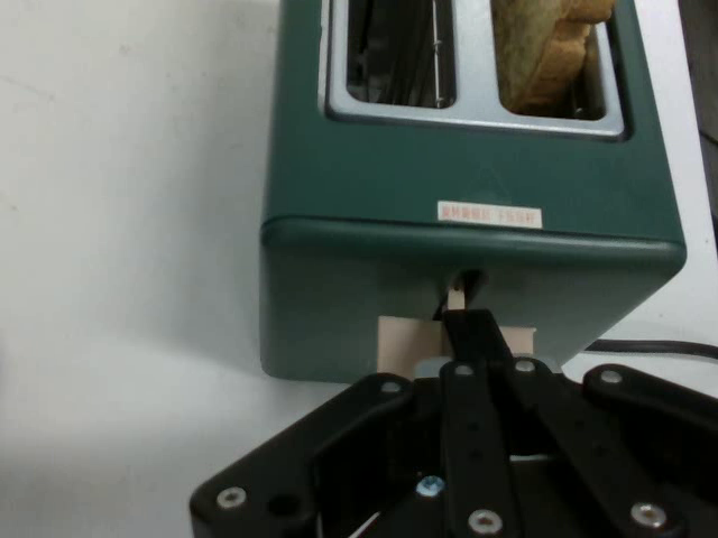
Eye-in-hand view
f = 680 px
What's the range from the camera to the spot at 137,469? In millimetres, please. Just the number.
299
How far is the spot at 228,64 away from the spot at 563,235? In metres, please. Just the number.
0.270
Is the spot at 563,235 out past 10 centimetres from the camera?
yes
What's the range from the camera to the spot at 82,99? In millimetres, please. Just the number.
378
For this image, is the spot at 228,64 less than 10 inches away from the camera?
no
